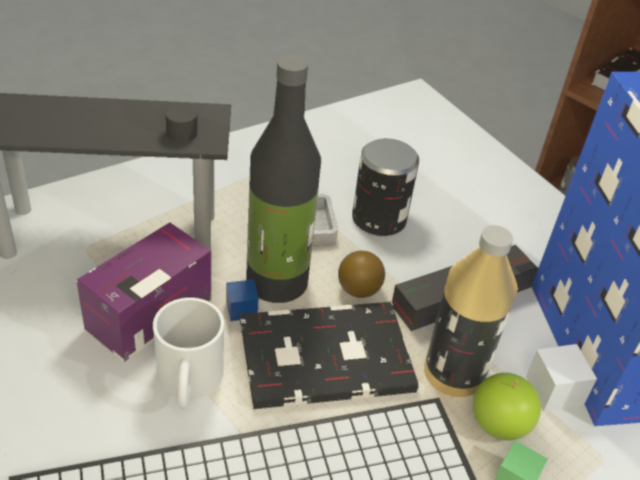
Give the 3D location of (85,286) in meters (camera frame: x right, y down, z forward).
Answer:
(-0.244, 0.048, 0.851)

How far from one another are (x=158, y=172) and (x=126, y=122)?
0.697 feet

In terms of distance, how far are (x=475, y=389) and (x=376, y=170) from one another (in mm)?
288

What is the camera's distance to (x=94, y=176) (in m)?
1.107

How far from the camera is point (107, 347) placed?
0.892 m

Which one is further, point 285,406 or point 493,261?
point 285,406

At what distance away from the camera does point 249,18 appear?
318.1 centimetres

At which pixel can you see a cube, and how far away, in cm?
(561, 377), 85.8 cm

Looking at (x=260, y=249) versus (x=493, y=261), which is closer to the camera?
(x=493, y=261)

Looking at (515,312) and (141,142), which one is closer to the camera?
(141,142)

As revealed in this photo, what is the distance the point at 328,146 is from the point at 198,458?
0.558 m

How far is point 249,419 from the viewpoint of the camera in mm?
843

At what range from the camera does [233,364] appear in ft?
2.931

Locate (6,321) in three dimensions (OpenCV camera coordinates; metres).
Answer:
(-0.349, 0.091, 0.911)

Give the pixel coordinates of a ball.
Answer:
[361, 274]

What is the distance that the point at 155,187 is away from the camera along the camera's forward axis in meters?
1.101

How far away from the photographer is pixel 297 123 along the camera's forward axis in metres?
0.821

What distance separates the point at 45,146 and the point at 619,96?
0.592m

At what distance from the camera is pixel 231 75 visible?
2.869 m
